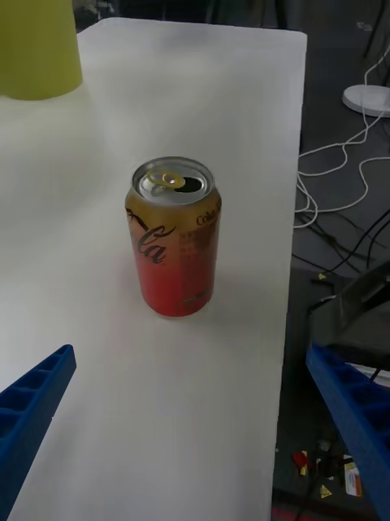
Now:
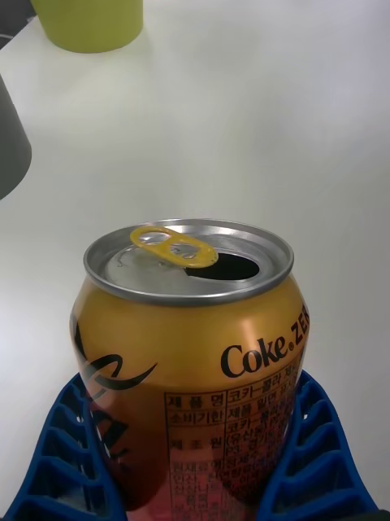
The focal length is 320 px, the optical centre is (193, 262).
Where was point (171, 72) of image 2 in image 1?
[100, 107]
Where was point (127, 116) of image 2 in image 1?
[57, 136]
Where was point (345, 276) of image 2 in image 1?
[238, 232]
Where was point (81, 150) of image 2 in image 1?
[11, 159]
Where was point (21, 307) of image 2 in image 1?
out of view
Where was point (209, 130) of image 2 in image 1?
[126, 141]
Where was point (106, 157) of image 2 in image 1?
[32, 163]
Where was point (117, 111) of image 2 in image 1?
[48, 134]
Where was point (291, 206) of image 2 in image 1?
hidden
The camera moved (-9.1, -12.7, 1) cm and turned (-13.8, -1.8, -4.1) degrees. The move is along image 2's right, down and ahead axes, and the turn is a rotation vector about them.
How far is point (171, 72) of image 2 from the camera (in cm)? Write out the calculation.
Match in image 1: (100, 107)
Lens distortion: small
Corrected for the turn = (100, 107) rotated by (13.8, 1.8, 4.1) degrees = (112, -8)
Disparity in y = -8 − 72 = -80 px
Pixels from centre = -8 − 262 = -270 px
Depth = (focal length × move down − pixels from centre × move ahead) / disparity = (320 × (-12.7) − (-270) × 1) / (-80) = (-4064 − (-270)) / (-80) = -3794 / (-80) = 47.4 cm
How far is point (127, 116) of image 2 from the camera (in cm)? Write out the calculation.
Match in image 1: (57, 136)
Lens distortion: small
Corrected for the turn = (57, 136) rotated by (13.8, 1.8, 4.1) degrees = (64, 27)
Disparity in y = 27 − 116 = -89 px
Pixels from centre = 27 − 262 = -235 px
Depth = (focal length × move down − pixels from centre × move ahead) / disparity = (320 × (-12.7) − (-235) × 1) / (-89) = (-4064 − (-235)) / (-89) = -3829 / (-89) = 43.0 cm
